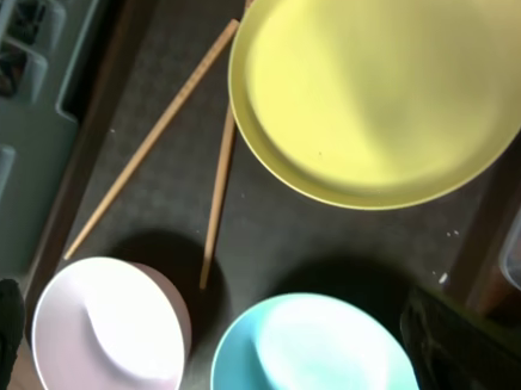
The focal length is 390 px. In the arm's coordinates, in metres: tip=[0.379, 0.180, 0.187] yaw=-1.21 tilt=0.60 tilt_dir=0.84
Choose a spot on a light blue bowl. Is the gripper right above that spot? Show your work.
Light blue bowl: at (305, 342)
Going straight down, the gripper lands at: (290, 249)
Gap right in the picture: about 0.010 m
Gap up in the picture: about -0.062 m
Picture right, in the arm's axes = (cos(yaw), sin(yaw)) = (cos(-1.21), sin(-1.21)) = (0.353, -0.936)
Picture up, in the arm's axes = (-sin(yaw), cos(yaw)) = (0.936, 0.353)
Move = gap right * picture right + gap up * picture up = 0.010 * (0.353, -0.936) + (-0.062) * (0.936, 0.353) = (-0.055, -0.031) m
Target = tip + move = (0.379, 0.180) + (-0.055, -0.031) = (0.324, 0.149) m
Length of the move = sqrt((-0.055)^2 + (-0.031)^2) = 0.063 m
Lined up (within 0.02 m)? 0.063 >= 0.02, so no
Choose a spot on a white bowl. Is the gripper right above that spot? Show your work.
White bowl: at (111, 317)
Going straight down, the gripper lands at: (290, 249)
Gap right in the picture: about -0.140 m
Gap up in the picture: about -0.057 m
Picture right, in the arm's axes = (cos(yaw), sin(yaw)) = (cos(-1.21), sin(-1.21)) = (0.353, -0.936)
Picture up, in the arm's axes = (-sin(yaw), cos(yaw)) = (0.936, 0.353)
Move = gap right * picture right + gap up * picture up = -0.140 * (0.353, -0.936) + (-0.057) * (0.936, 0.353) = (-0.103, 0.111) m
Target = tip + move = (0.379, 0.180) + (-0.103, 0.111) = (0.276, 0.291) m
Length of the move = sqrt((-0.103)^2 + 0.111^2) = 0.151 m
Lined up (within 0.02 m)? 0.151 >= 0.02, so no
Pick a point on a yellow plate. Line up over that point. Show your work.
Yellow plate: at (385, 60)
Going straight down, the gripper lands at: (290, 249)
Gap right in the picture: about 0.066 m
Gap up in the picture: about 0.130 m
Picture right, in the arm's axes = (cos(yaw), sin(yaw)) = (cos(-1.21), sin(-1.21)) = (0.353, -0.936)
Picture up, in the arm's axes = (-sin(yaw), cos(yaw)) = (0.936, 0.353)
Move = gap right * picture right + gap up * picture up = 0.066 * (0.353, -0.936) + 0.130 * (0.936, 0.353) = (0.145, -0.016) m
Target = tip + move = (0.379, 0.180) + (0.145, -0.016) = (0.524, 0.164) m
Length of the move = sqrt(0.145^2 + (-0.016)^2) = 0.146 m
Lined up before moving (within 0.02 m)? 0.146 >= 0.02, so no
